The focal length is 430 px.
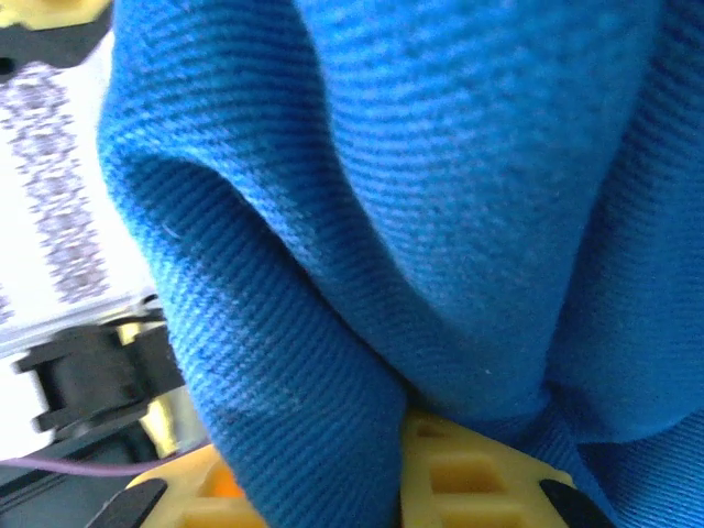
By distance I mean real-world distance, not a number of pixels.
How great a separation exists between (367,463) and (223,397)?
22mm

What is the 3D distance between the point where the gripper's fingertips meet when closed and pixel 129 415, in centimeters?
33.4

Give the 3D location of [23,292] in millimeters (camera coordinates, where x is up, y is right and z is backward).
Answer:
(-33, -472, -614)

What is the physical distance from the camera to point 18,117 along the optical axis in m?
0.48

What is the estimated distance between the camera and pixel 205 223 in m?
0.06

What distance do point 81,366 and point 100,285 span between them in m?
0.40

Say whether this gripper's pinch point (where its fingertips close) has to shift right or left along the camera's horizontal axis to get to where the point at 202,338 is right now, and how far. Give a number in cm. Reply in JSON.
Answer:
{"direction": "left", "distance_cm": 2.0}

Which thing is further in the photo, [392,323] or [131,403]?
[131,403]

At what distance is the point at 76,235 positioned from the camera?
0.61 m

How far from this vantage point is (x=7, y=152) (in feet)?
1.63

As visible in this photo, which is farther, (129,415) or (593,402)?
(129,415)

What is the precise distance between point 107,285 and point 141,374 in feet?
1.26

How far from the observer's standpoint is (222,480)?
0.211ft

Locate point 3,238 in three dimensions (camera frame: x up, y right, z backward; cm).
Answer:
(4.0, -45.1, -55.3)

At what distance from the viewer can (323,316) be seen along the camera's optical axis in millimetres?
61

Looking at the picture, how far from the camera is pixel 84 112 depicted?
1.697 feet

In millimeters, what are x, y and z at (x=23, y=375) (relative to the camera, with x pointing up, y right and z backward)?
(-79, -243, -317)

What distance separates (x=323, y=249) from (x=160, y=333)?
38.6cm

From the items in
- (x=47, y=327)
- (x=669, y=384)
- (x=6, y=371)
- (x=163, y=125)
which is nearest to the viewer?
(x=163, y=125)

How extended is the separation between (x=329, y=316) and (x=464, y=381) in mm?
26

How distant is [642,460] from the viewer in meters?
0.10

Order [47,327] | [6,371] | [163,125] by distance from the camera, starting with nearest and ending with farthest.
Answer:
[163,125] < [6,371] < [47,327]

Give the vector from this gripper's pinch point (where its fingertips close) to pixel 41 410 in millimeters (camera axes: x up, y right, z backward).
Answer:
(-69, -229, -221)

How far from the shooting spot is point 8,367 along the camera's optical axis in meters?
0.31

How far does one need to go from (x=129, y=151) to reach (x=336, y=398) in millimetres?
42

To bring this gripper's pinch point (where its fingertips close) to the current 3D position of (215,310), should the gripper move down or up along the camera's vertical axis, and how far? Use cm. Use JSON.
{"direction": "up", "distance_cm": 3.0}
